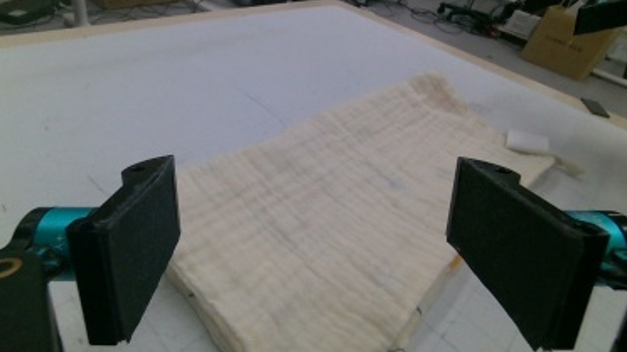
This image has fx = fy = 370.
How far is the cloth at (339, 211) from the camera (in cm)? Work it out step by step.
Real size ≈ 13.3 cm
Edge pixels: (262, 144), (429, 291)
Size in pixels = sqrt((429 - 262)^2 + (291 - 144)^2) = 222 px
Depth = focal length * real size / size in pixels = 370 * 13.3 / 222 = 22.2 cm
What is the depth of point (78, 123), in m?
0.246
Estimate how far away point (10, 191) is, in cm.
19.2
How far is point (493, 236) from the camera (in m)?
0.080
